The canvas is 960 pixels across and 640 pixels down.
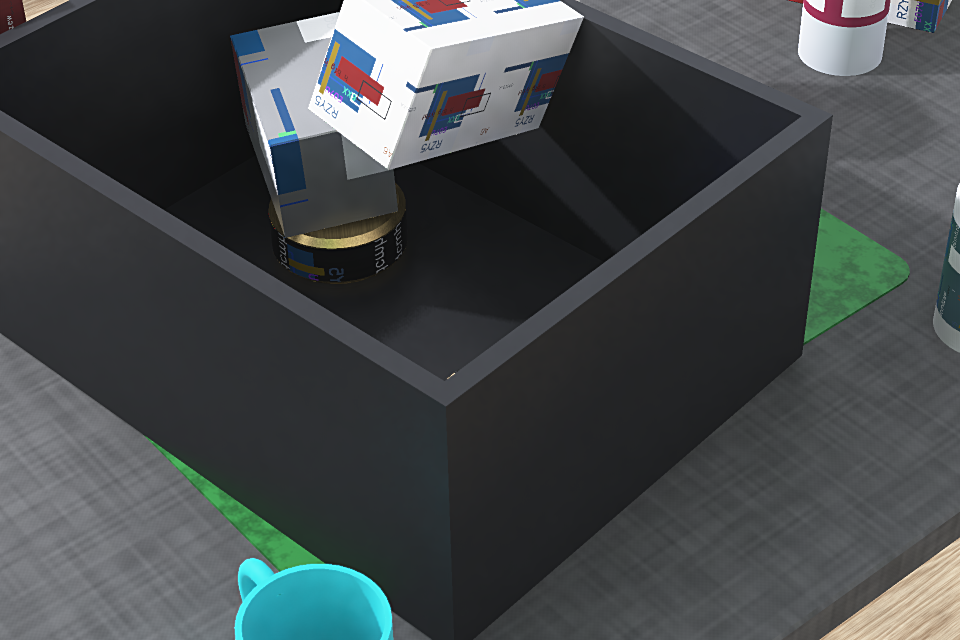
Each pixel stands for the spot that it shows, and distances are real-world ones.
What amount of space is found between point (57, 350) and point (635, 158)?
1.159 feet

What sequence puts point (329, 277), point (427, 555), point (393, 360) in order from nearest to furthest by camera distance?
point (393, 360) → point (427, 555) → point (329, 277)

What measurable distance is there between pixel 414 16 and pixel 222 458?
0.841 ft

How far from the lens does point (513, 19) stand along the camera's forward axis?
103.9 cm

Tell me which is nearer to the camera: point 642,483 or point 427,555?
point 427,555

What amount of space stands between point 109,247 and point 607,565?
0.308 m

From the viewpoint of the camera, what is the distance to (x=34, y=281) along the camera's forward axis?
106.5 cm

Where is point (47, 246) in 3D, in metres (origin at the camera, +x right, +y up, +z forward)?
(-0.236, 0.040, 1.031)

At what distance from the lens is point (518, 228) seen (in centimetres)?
120.1

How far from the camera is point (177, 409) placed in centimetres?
102.1

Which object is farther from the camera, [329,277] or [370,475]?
[329,277]

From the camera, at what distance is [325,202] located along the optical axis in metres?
1.131

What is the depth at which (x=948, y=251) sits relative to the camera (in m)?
1.092

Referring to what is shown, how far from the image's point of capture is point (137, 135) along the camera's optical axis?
3.851 ft

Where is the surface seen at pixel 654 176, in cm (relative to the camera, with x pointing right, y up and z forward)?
(10.2, 8.4, 110.3)

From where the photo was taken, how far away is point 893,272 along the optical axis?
1.167 m

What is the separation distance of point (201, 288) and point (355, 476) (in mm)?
120

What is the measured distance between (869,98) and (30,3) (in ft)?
6.597

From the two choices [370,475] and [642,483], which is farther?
[642,483]

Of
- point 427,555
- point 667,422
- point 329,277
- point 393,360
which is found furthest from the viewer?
point 329,277

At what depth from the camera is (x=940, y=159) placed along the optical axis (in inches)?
49.61

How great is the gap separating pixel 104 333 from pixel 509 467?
26.5 centimetres

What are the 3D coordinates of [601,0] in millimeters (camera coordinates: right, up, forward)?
(91, 240, 1420)
